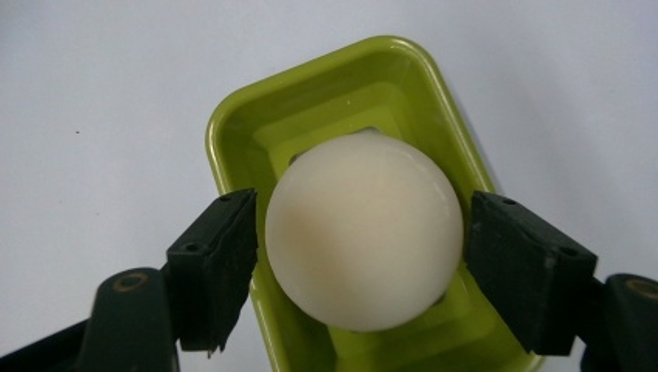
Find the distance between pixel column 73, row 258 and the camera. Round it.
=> Roughly 17 centimetres.
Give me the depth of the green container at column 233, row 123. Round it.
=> Roughly 13 centimetres.
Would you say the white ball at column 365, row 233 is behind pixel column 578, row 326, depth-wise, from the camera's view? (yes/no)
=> Yes.
